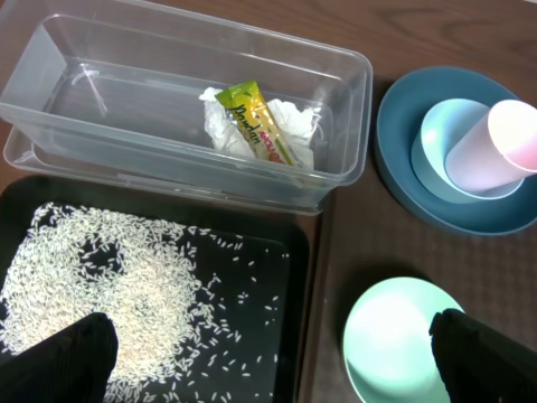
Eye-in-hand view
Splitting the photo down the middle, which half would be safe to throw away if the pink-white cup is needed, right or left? left
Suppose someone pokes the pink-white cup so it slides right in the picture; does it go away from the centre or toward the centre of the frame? away from the centre
